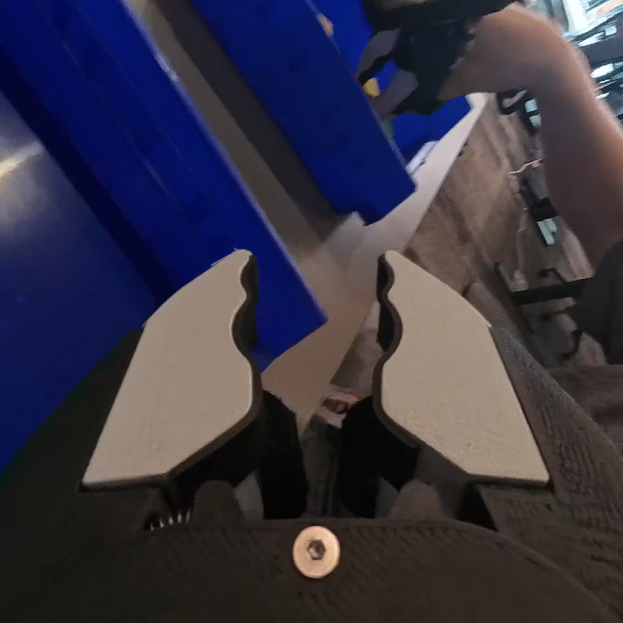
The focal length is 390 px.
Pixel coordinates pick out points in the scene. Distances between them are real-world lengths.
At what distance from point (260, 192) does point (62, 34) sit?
17.1cm

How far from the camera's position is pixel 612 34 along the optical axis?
12.849ft

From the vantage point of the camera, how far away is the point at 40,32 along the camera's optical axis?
20.3 centimetres

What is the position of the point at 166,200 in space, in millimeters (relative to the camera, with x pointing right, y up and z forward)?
(-86, 67, 229)

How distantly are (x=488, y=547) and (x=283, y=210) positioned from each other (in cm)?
33.1

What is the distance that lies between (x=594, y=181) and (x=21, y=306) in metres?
0.506

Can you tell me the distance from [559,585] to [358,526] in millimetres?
24

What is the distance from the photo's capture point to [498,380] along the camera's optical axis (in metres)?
0.079

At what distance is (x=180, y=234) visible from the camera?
239 millimetres

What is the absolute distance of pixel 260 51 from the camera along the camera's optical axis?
1.034ft

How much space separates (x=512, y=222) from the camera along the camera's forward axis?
268.0cm

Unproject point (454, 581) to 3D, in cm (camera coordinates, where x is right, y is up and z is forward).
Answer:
(1.7, -3.2, 4.9)

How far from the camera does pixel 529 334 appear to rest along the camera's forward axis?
2.472 metres

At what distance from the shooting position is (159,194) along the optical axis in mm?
229

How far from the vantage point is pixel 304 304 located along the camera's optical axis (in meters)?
0.221

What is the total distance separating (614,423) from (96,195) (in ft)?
1.567

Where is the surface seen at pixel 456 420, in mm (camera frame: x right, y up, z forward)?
(26, -19, 72)
